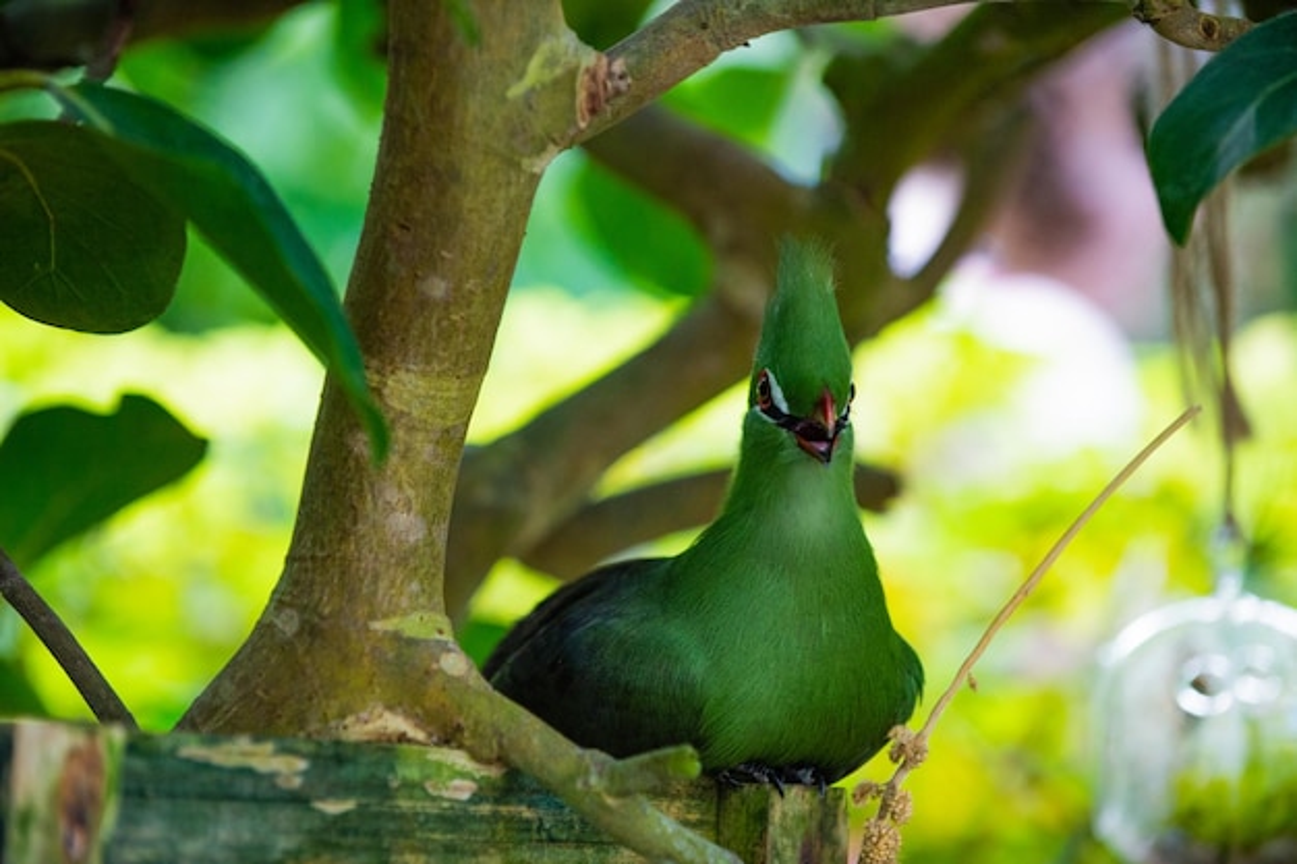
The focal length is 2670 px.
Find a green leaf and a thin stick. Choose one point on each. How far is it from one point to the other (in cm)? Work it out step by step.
Green leaf: pixel (235, 226), depth ≈ 78.7 cm
Thin stick: pixel (1020, 597), depth ≈ 99.4 cm
Gap across the image ≈ 28.8 cm
Depth gap = 99.4 − 78.7 = 20.7 cm
Distance = √(gap across the image² + depth gap²) = √(28.8² + 20.7²) = 35.5 cm
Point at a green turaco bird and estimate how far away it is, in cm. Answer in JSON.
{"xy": [740, 593], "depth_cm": 103.0}
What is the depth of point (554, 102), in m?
0.903
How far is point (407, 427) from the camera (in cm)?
92.1
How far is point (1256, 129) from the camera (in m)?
0.861
